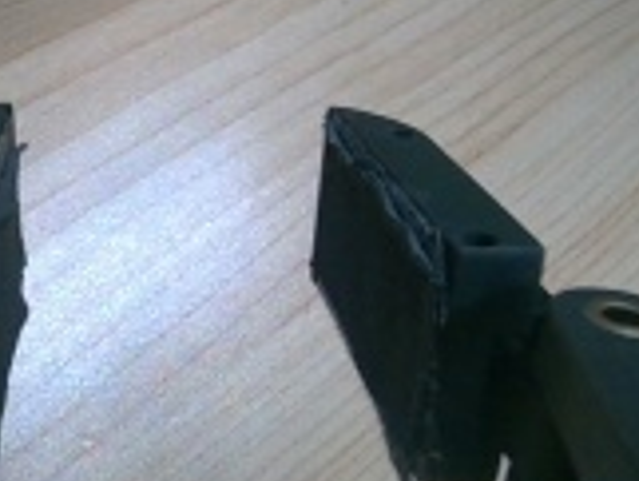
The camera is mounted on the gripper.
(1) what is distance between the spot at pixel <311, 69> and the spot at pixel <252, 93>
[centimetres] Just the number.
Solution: 1.7
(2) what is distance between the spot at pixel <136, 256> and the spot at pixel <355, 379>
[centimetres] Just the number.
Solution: 4.5
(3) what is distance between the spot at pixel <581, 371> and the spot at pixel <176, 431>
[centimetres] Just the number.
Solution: 8.5
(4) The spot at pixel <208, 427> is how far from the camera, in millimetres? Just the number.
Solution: 147
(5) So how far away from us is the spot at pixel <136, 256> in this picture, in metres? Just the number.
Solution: 0.157
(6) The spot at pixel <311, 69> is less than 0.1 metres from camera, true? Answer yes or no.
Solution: no
